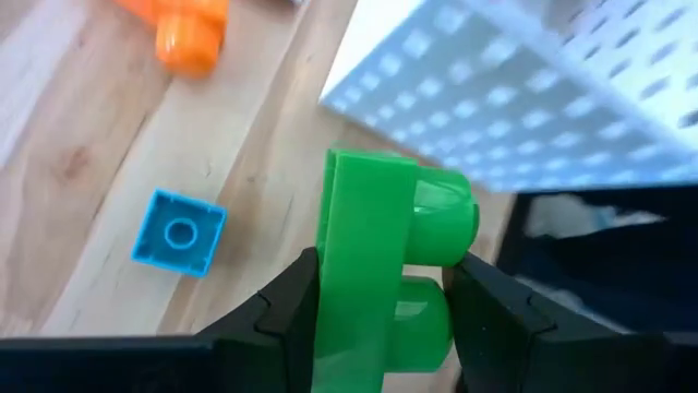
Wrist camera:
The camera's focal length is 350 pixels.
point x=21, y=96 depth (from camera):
15.3 cm.
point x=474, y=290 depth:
8.1 cm.
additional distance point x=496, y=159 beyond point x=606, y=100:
7.8 cm.
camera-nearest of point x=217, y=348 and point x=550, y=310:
Point x=217, y=348.
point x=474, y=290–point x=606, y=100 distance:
8.5 cm.
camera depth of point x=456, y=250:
8.6 cm.
